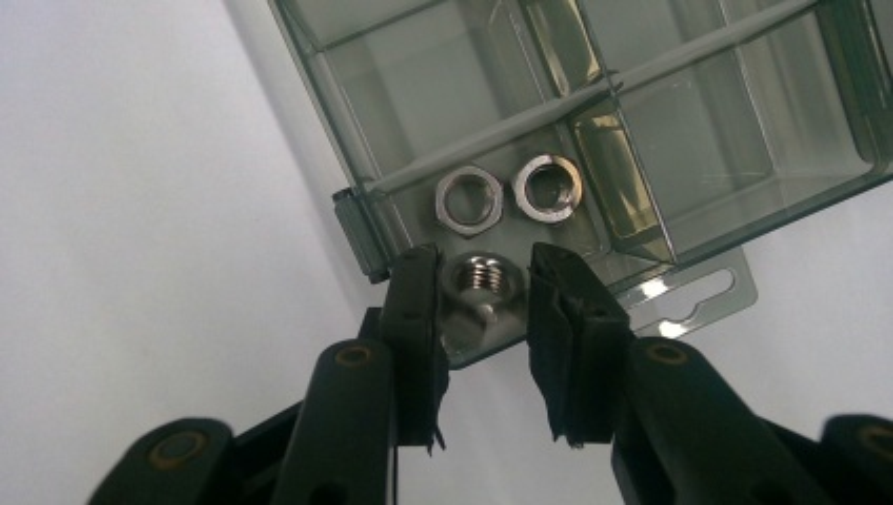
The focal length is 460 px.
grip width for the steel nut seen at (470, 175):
0.019 meters
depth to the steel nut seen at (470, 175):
0.136 meters
